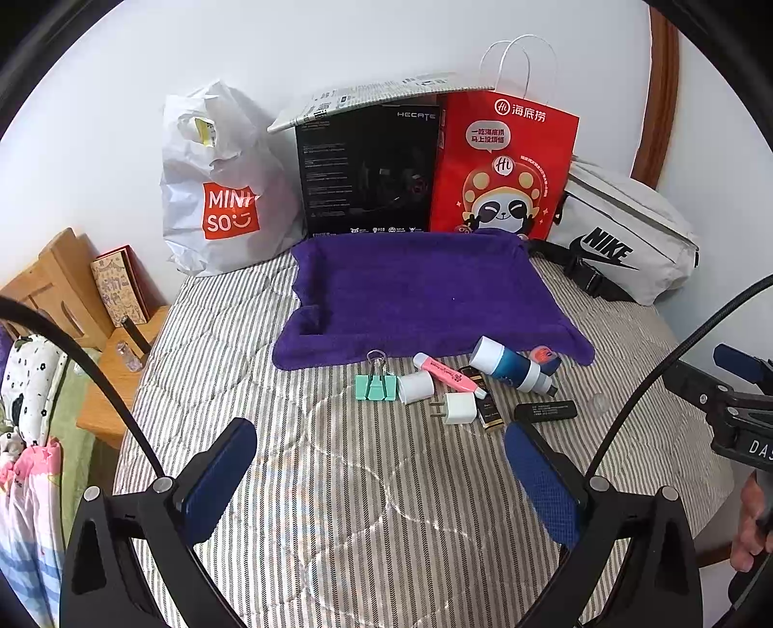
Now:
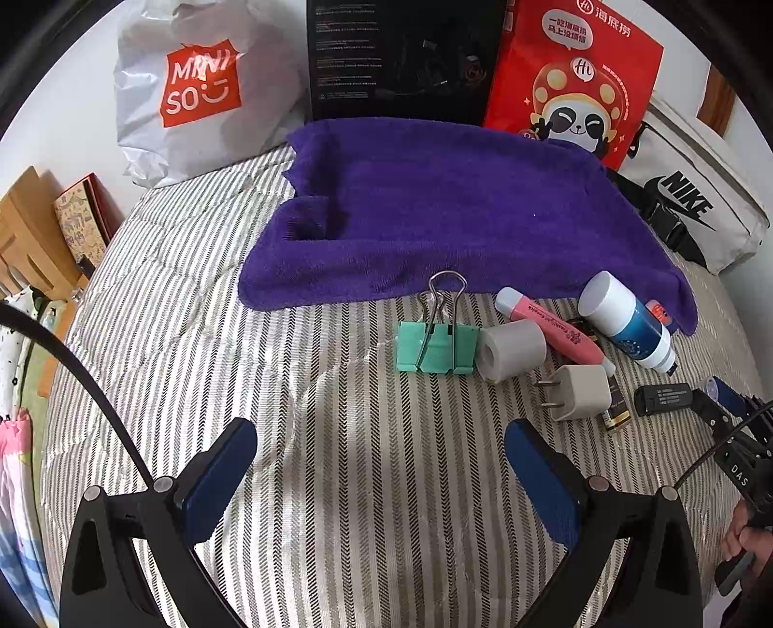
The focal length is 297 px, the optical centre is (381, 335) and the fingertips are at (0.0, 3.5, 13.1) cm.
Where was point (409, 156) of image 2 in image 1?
[372, 263]
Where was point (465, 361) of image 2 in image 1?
[391, 393]
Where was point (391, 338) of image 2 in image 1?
[354, 383]
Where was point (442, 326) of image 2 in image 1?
[377, 377]
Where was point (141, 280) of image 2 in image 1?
[203, 348]
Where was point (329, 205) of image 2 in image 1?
[320, 308]
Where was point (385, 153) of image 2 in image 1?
[357, 262]
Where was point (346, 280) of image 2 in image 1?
[330, 354]
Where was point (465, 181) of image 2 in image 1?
[411, 279]
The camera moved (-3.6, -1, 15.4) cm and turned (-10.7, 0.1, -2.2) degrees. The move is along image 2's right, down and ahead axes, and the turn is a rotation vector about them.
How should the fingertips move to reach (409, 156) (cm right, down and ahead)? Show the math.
In image 1: (372, 263)
Lens distortion: too large to triangulate
Depth by eye ≈ 26.1 cm
Right of the camera ≈ 2.8 cm
Down from the camera ≈ -18.1 cm
From the fingertips = (right, down, depth) − fingertips = (2.8, -18.1, 26.1) − (0.0, 3.5, 13.1) = (2.8, -21.6, 13.0) cm
Between the fingers? no
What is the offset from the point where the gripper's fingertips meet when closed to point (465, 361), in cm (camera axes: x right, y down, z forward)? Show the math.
In image 1: (391, 393)
Lens distortion: small
Corrected for the turn = (391, 393) rotated by (10.7, -0.1, 2.2) degrees = (389, 337)
Disparity in x = 389 − 465 = -76 px
Pixels from centre = 389 − 381 = 8 px
Depth = (focal length × move right − pixels from centre × move ahead) / disparity = (297 × (-3.6) − 8 × 15.4) / (-76) = (-1069.2 − 123.2) / (-76) = -1192.4 / (-76) = 15.7 cm
Right of the camera ≈ 4.6 cm
Down from the camera ≈ 1.4 cm
From the fingertips = (right, down, depth) − fingertips = (4.6, 1.4, 15.7) − (0.0, 3.5, 13.1) = (4.6, -2.1, 2.6) cm
Between the fingers? no
